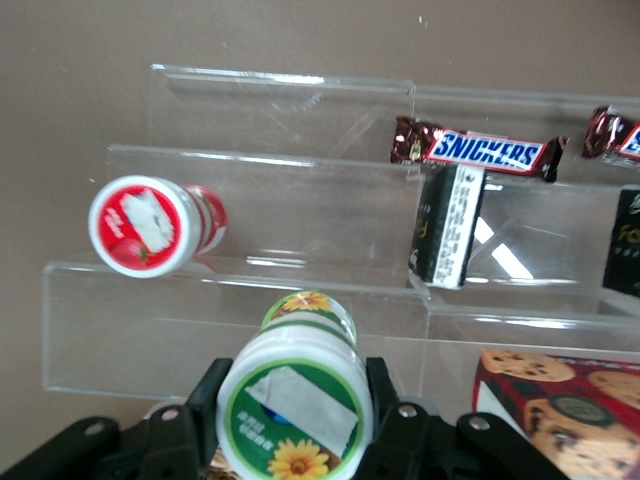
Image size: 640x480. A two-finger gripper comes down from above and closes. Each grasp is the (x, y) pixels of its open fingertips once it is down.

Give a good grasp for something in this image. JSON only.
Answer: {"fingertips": [[154, 161], [172, 289]]}

